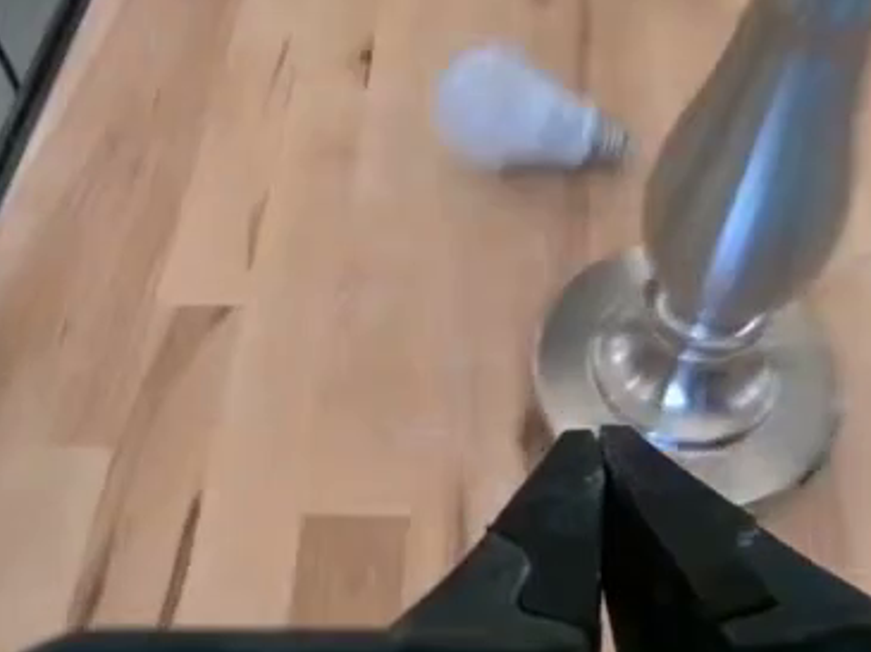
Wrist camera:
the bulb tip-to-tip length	0.086 metres
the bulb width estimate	0.055 metres
